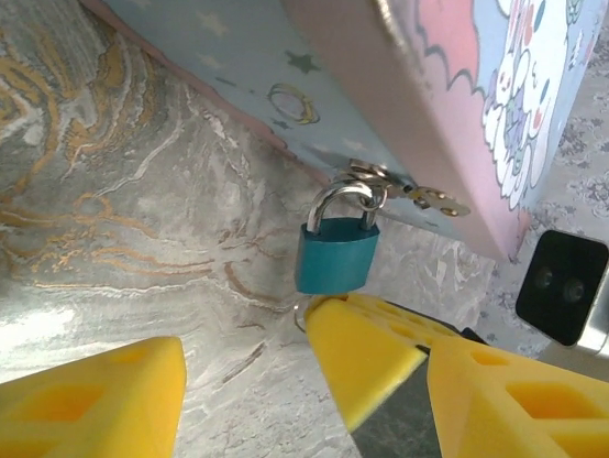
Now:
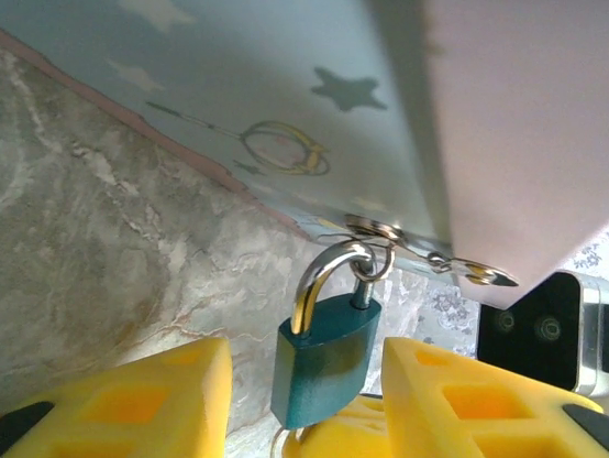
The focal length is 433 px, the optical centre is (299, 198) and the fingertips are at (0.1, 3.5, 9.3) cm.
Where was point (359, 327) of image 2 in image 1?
[360, 240]
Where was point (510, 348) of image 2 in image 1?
[537, 303]
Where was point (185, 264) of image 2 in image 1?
[263, 200]
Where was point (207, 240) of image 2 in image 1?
[278, 186]
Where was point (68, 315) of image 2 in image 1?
[195, 215]
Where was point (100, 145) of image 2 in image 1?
[218, 113]
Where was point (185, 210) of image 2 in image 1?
[265, 162]
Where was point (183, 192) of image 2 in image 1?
[264, 149]
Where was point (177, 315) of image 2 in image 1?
[257, 235]
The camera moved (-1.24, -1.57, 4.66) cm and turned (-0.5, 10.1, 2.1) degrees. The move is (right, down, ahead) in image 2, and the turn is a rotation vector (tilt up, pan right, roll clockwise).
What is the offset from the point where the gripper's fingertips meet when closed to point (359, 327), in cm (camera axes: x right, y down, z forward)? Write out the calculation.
Match in image 1: (360, 240)
Lens distortion: small
Without the rotation = (360, 240) rotated by (0.5, -10.1, -2.1) degrees = (285, 235)
Parallax in y = 235 - 327 = -92 px
Pixels from centre = 235 - 198 = 37 px
Depth = (focal length * move down - pixels from centre * move ahead) / parallax = (433 * (-1.57) - 37 * 4.66) / (-92) = (-679.81 - 172.42) / (-92) = -852.23 / (-92) = 9.3 cm
Right of the camera = (x - centre x) * depth / focal length = (359 - 299) * 9.3 / 433 = 1.3 cm
Down from the camera = (y - centre y) * depth / focal length = (327 - 198) * 9.3 / 433 = 2.8 cm
Offset = (right, down, depth) - fingertips = (1.3, 2.8, 9.3) - (0.1, 3.5, 9.3) = (1.2, -0.7, 0.0) cm
Is that point where the fingertips would close? yes
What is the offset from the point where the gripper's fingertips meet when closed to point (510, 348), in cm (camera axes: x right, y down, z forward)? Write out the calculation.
Match in image 1: (537, 303)
Lens distortion: small
Without the rotation = (537, 303) rotated by (0.5, -10.1, -2.1) degrees = (448, 284)
Parallax in y = 284 - 348 = -64 px
Pixels from centre = 284 - 198 = 86 px
Depth = (focal length * move down - pixels from centre * move ahead) / parallax = (433 * (-1.57) - 86 * 4.66) / (-64) = (-679.81 - 400.76) / (-64) = -1080.57 / (-64) = 16.9 cm
Right of the camera = (x - centre x) * depth / focal length = (510 - 299) * 16.9 / 433 = 8.2 cm
Down from the camera = (y - centre y) * depth / focal length = (348 - 198) * 16.9 / 433 = 5.9 cm
Offset = (right, down, depth) - fingertips = (8.2, 5.9, 16.9) - (0.1, 3.5, 9.3) = (8.1, 2.4, 7.6) cm
Is that point where the fingertips would close? no
